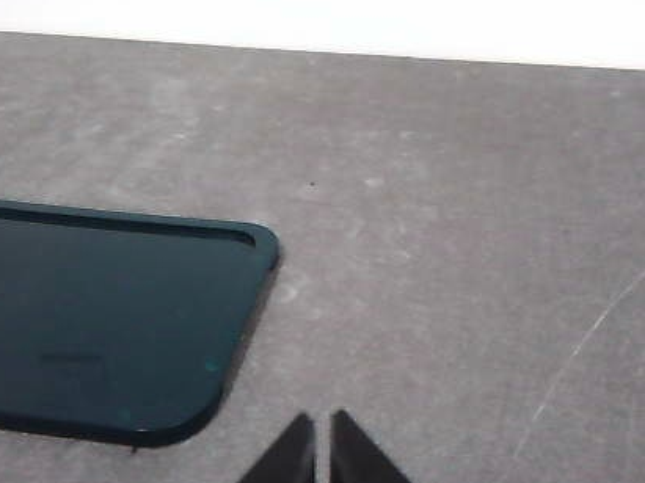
larger camera distance the point at (63, 361) or the point at (0, 201): the point at (0, 201)
the dark tray @ (25, 306) distance from lens: 13 in
viewer distance to the point at (255, 347): 13 in
camera distance difference the point at (561, 98) vs the point at (375, 408): 13 in
